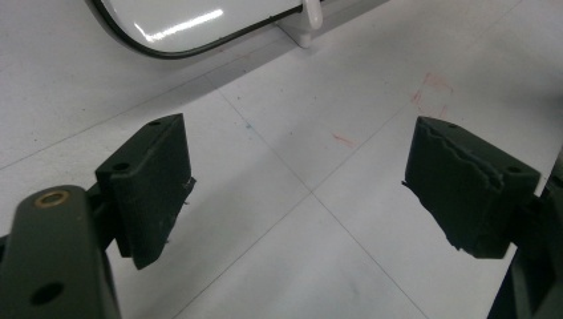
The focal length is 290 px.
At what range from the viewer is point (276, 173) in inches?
5.93

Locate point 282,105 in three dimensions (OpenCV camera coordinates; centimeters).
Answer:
(0.1, -3.2, 17.3)

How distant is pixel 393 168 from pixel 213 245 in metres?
0.114

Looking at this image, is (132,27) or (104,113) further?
(104,113)

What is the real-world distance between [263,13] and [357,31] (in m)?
0.101

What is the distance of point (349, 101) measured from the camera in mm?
190

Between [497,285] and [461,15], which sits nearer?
[497,285]

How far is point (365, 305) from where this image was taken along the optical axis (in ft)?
0.431

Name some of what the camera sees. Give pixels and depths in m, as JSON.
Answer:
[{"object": "white table", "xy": [319, 133], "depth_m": 0.170}]

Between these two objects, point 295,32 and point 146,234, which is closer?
point 146,234

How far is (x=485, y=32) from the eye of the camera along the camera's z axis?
0.286 m

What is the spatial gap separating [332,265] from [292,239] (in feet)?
0.073

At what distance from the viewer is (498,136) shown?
215 mm

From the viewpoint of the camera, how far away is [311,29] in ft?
0.604

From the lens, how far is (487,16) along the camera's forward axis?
304 mm

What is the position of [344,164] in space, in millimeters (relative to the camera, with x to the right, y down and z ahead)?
(37, 3, 165)

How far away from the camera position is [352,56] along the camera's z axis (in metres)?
0.212

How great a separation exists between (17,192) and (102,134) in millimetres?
39
